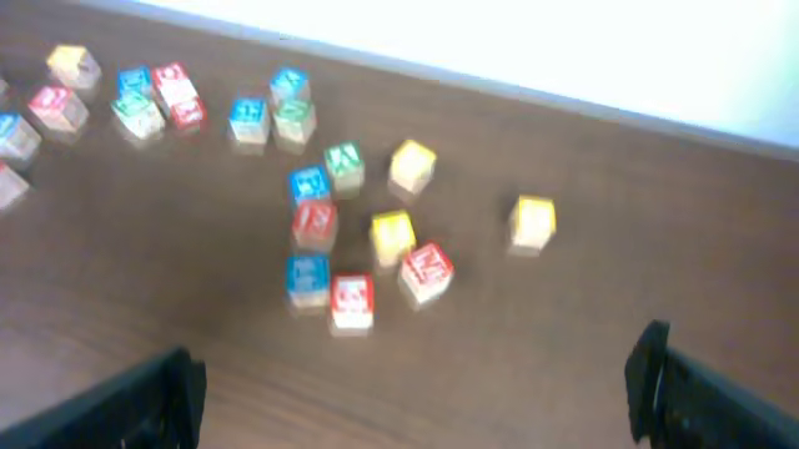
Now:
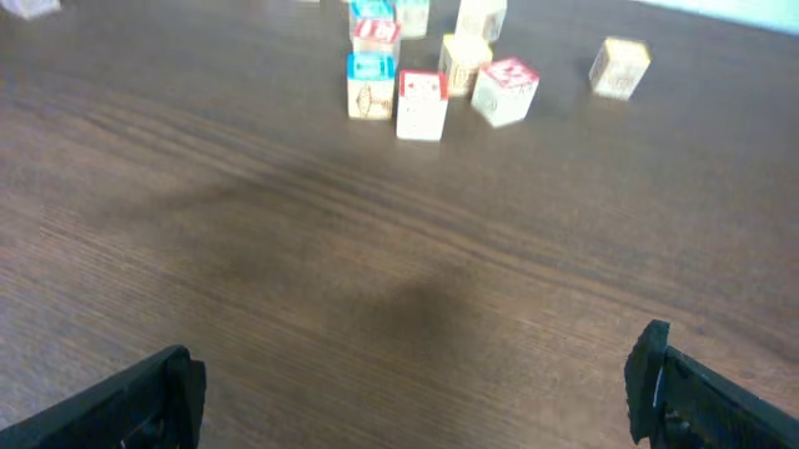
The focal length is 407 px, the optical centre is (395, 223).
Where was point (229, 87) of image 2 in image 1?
[189, 279]
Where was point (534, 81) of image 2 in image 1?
[449, 271]
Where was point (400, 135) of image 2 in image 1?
[336, 325]
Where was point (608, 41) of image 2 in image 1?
[521, 203]
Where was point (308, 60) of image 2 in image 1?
[258, 233]
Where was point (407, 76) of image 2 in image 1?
[339, 284]
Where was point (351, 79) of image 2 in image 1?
[292, 291]
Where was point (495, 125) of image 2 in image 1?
[419, 301]
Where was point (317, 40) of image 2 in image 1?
[265, 203]
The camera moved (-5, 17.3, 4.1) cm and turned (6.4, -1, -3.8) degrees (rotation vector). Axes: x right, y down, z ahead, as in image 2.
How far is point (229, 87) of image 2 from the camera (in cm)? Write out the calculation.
In image 1: (189, 279)
Lens distortion: small
Corrected for the turn = (189, 279) rotated by (-6.4, 1, 3.8) degrees = (189, 312)
Shift in y = 312 - 87 = 225 px
Pixels from centre = 312 - 223 = 89 px
Depth = (focal length · move down - pixels from centre · move ahead) / shift = (407 · 17.3 - 89 · 4.1) / 225 = (7041.1 - 364.9) / 225 = 6676.2 / 225 = 29.7 cm
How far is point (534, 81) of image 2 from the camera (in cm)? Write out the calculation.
In image 1: (449, 271)
Lens distortion: small
Corrected for the turn = (449, 271) rotated by (-6.4, 1, 3.8) degrees = (453, 322)
Shift in y = 322 - 81 = 241 px
Pixels from centre = 322 - 223 = 99 px
Depth = (focal length · move down - pixels from centre · move ahead) / shift = (407 · 17.3 - 99 · 4.1) / 241 = (7041.1 - 405.9) / 241 = 6635.2 / 241 = 27.5 cm
